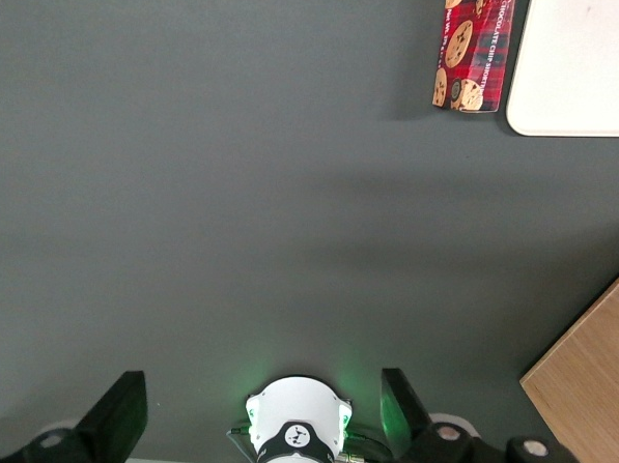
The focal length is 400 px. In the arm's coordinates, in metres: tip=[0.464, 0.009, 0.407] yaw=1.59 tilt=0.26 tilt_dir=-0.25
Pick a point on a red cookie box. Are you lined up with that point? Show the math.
Red cookie box: pixel (479, 13)
Spot straight below the gripper: (300, 157)
Gap right in the picture ≈ 0.179 m
Gap up in the picture ≈ 0.159 m
Picture right, in the arm's axes = (cos(yaw), sin(yaw)) = (cos(1.59), sin(1.59)) = (-0.019, 1.000)
Picture up, in the arm's axes = (-sin(yaw), cos(yaw)) = (-1.000, -0.019)
Move = gap right · picture right + gap up · picture up = 0.179 · (-0.019, 1.000) + 0.159 · (-1.000, -0.019) = (-0.162, 0.176) m
Target = tip + move = (0.464, 0.009) + (-0.162, 0.176) = (0.302, 0.185) m
Length of the move = √((-0.162)² + 0.176²) = 0.239 m
Lined up (within 0.02 m)? 0.239 ≥ 0.02, so no
